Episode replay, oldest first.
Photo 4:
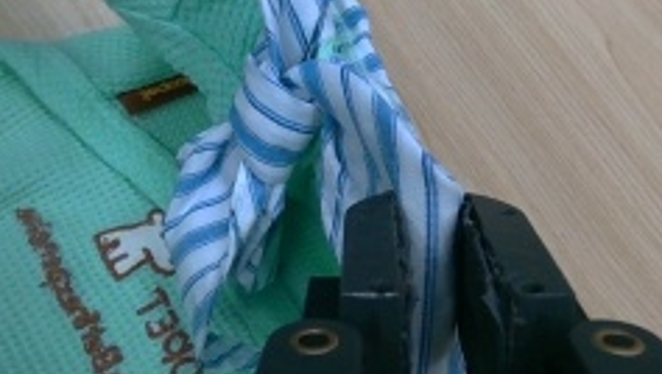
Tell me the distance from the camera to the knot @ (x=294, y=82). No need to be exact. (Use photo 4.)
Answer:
99 millimetres
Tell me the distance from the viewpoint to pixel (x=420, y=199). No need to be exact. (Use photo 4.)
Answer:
90 millimetres
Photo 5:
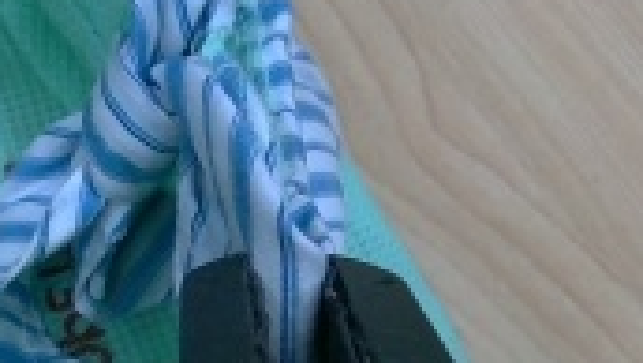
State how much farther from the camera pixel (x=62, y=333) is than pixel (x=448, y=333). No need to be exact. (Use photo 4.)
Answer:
74 millimetres
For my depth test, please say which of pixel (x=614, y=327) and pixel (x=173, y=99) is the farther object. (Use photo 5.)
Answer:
pixel (x=614, y=327)
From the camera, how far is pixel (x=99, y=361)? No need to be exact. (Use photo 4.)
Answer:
164 millimetres
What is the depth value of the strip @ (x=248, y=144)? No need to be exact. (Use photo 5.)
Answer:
91 millimetres
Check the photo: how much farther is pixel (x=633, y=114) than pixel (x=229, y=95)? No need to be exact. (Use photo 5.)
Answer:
143 millimetres
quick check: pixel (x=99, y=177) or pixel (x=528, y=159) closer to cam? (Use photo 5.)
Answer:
pixel (x=99, y=177)
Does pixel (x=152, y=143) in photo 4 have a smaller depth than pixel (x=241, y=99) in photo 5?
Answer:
no
